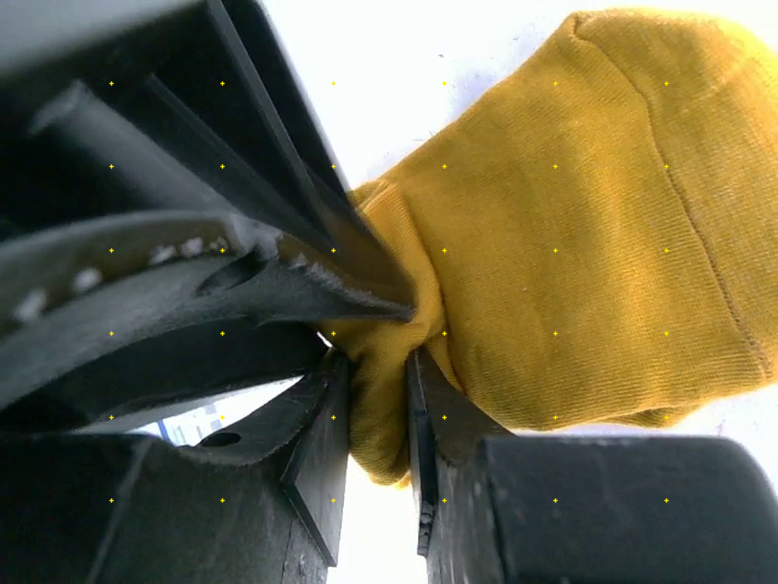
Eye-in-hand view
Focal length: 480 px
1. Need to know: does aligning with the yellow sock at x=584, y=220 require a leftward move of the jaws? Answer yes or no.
No.
